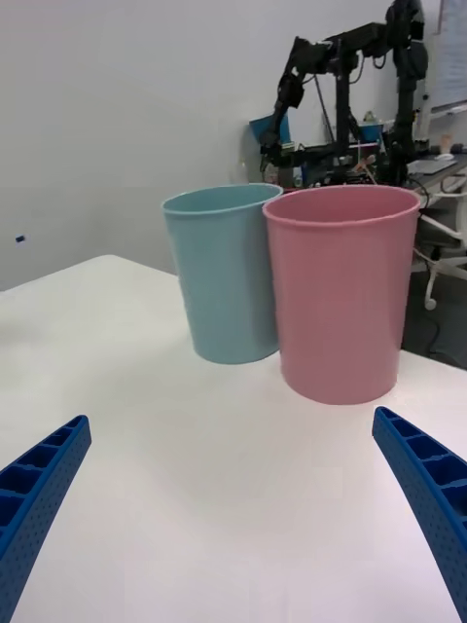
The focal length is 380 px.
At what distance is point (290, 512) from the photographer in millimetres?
341

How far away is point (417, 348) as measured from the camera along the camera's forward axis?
1.871 m

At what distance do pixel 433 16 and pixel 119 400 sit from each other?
3.488 m

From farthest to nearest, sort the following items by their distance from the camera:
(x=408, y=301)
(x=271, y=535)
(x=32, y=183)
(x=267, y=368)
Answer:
(x=408, y=301) → (x=32, y=183) → (x=267, y=368) → (x=271, y=535)

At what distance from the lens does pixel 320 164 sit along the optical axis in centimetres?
123.7

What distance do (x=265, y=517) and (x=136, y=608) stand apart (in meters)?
0.123

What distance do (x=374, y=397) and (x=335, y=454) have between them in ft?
0.316

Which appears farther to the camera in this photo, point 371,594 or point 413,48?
point 413,48

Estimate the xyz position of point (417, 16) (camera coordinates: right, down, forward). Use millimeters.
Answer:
(365, -579, 733)

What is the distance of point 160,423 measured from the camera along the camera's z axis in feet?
1.508

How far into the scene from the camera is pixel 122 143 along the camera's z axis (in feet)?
5.052

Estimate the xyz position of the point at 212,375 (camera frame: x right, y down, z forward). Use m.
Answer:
(-0.023, 0.084, 0.531)

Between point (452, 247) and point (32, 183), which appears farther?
point (452, 247)

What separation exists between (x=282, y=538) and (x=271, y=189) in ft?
1.389

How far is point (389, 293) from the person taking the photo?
38.5 cm

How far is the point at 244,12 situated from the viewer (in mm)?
1753

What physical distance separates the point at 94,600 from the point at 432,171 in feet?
7.816

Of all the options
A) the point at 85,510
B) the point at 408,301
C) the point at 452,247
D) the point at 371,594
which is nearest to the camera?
the point at 371,594

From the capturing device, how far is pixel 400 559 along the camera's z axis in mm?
295

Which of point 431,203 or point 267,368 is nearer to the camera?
point 267,368

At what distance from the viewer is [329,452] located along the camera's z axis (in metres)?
0.394

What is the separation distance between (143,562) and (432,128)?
12.298 feet

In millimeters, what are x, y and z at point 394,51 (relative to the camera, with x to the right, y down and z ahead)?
(335, -536, 766)
